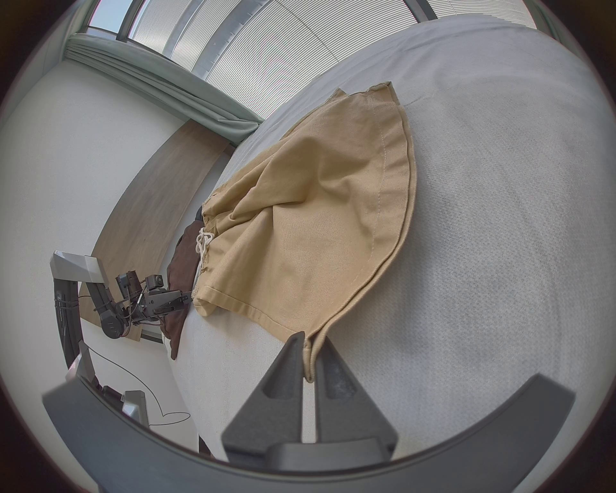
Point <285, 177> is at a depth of 0.162 metres.
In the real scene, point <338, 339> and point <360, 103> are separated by 0.189 metres, point to point.
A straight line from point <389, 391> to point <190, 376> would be 0.351 metres long.
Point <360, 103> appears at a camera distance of 0.117 metres.
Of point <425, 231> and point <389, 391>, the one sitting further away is point <425, 231>.
